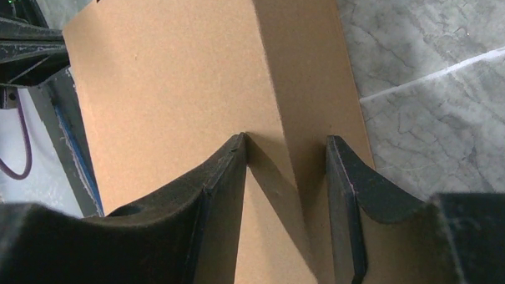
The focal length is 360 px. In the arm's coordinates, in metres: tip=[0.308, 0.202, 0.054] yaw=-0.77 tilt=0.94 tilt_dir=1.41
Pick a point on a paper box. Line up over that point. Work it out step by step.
Paper box: pixel (194, 41)
Spot straight below the gripper: (289, 143)
Offset right in the picture ≈ -0.038 m
Offset up in the picture ≈ 0.042 m
Picture right, in the arm's axes = (cos(yaw), sin(yaw)) = (cos(-0.77), sin(-0.77)) = (0.718, -0.696)
Picture up, in the arm's axes = (-sin(yaw), cos(yaw)) = (0.696, 0.718)
Move = offset right × picture right + offset up × picture up = -0.038 × (0.718, -0.696) + 0.042 × (0.696, 0.718) = (0.002, 0.057) m
Goal = tip + move = (0.308, 0.202) + (0.002, 0.057) = (0.310, 0.259) m
Length of the move = √(0.002² + 0.057²) = 0.057 m
Lined up before moving (within 0.02 m)? 0.057 ≥ 0.02, so no
